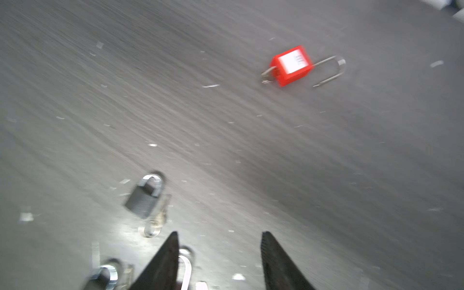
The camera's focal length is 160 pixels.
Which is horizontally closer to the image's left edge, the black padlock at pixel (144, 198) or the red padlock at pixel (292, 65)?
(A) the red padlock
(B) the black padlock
(B)
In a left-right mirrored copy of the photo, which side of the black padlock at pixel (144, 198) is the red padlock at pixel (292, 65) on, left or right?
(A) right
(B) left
(B)
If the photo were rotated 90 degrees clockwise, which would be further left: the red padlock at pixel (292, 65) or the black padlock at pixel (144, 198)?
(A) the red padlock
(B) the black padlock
(B)
